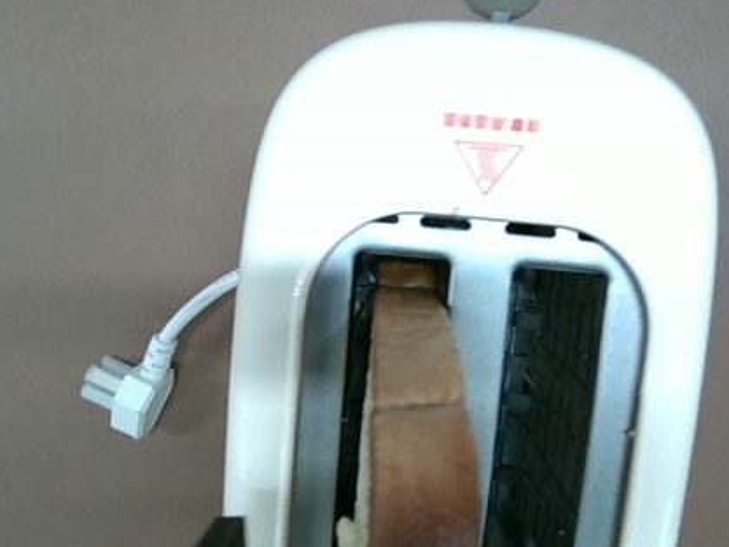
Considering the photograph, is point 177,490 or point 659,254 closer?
point 659,254

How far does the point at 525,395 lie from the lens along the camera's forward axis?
199mm

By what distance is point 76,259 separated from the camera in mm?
342

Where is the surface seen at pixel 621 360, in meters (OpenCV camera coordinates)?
(0.067, 0.023, 0.172)

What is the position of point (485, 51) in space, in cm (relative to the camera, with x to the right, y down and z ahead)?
(3.0, -5.4, 16.6)

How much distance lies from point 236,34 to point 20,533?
27.8 centimetres

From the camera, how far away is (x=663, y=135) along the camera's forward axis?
16.5 cm

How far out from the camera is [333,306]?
0.176 meters

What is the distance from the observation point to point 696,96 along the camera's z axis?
317mm

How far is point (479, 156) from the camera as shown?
166 mm

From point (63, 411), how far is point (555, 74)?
29.8 cm

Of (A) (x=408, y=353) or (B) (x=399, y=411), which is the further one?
(A) (x=408, y=353)

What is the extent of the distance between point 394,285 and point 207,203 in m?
0.179

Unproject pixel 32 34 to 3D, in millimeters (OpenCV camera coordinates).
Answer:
(-156, -113, 332)

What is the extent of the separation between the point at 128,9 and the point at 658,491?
304 millimetres

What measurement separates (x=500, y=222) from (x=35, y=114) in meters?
0.260

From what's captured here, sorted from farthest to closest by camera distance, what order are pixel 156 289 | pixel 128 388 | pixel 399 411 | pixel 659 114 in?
pixel 156 289
pixel 128 388
pixel 659 114
pixel 399 411

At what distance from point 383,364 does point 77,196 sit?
0.252 m

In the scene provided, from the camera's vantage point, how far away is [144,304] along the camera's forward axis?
1.123 ft

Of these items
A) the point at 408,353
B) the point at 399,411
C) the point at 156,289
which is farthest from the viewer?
the point at 156,289

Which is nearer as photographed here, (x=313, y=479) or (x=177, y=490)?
(x=313, y=479)

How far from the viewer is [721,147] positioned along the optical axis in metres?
0.319

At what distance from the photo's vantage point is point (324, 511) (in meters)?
0.181
